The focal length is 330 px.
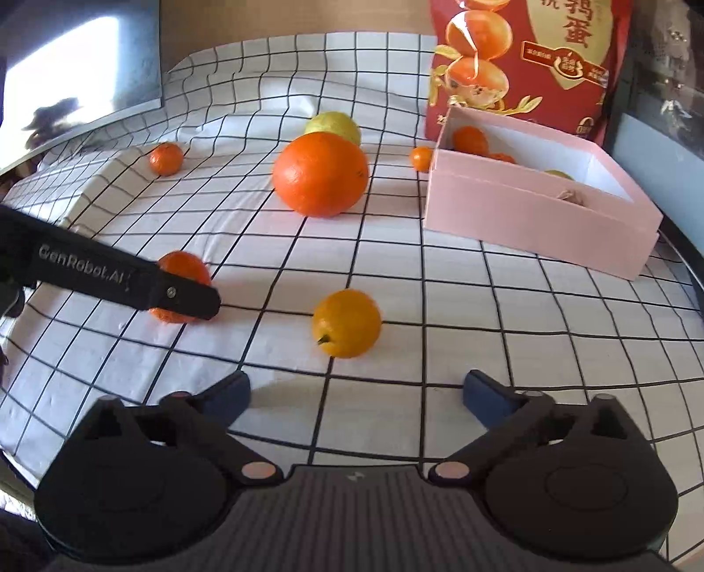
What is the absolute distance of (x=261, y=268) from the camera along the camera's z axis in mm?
220

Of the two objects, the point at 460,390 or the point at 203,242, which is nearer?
the point at 460,390

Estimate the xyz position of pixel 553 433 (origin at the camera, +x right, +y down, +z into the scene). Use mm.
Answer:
(54, 37, 72)

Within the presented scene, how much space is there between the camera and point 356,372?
161 mm

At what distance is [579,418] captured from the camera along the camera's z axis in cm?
6.7

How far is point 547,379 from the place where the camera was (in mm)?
152

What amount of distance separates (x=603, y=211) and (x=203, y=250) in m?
0.309

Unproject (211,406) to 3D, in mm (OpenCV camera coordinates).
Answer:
(-47, 35, 96)

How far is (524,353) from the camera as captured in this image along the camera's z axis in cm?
16.5

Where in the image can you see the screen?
(79, 66)

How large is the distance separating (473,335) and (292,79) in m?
0.432

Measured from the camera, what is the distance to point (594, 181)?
30.1cm

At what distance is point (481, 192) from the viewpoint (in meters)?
0.214

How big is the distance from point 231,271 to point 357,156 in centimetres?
12.5

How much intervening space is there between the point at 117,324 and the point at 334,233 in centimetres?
17.5

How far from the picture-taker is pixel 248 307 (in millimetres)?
193

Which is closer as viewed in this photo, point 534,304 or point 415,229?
point 534,304

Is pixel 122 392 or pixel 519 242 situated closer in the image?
pixel 122 392
